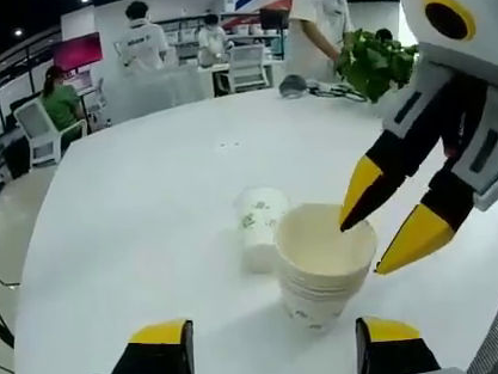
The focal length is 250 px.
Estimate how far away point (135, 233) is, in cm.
34.3
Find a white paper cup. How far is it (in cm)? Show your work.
Position in the image: (262, 204)
Opposite edges: (262, 188), (262, 271)
Size in pixels = 271 - 188 = 83 px
Actual size ≈ 9.7 cm
Distance from the camera = focal length × actual size / size in pixels = 250 × 9.7 / 83 = 29.2 cm
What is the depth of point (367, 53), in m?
0.644
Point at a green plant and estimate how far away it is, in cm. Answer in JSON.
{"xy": [374, 63], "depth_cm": 64.4}
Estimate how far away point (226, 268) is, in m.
0.293
